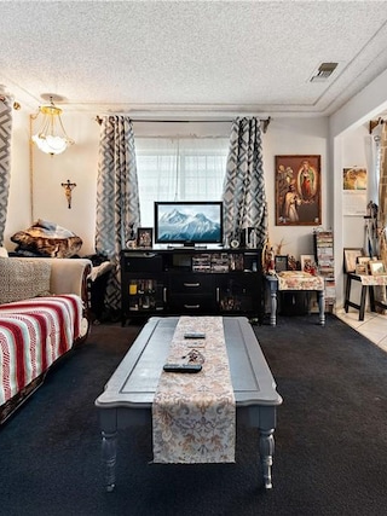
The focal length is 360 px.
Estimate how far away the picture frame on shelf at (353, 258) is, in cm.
434.0
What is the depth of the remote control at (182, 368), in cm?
155.2
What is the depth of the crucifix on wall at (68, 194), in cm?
422.7
